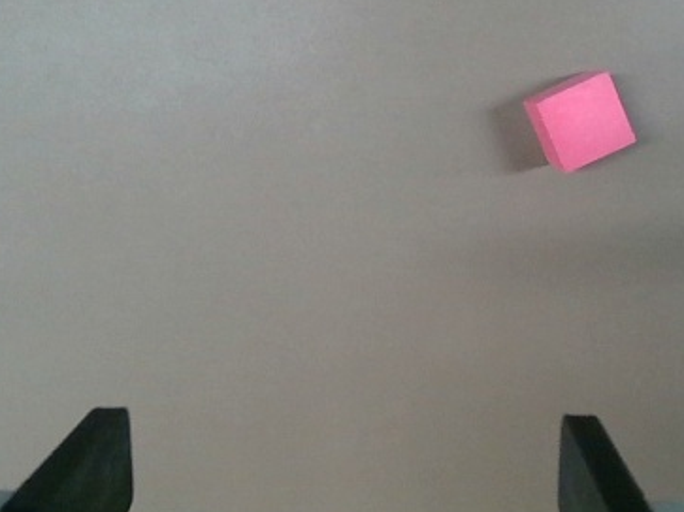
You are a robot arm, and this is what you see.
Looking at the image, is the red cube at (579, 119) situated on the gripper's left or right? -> right
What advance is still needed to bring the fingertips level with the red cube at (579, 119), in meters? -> 0.397
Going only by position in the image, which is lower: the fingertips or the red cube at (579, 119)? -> the fingertips
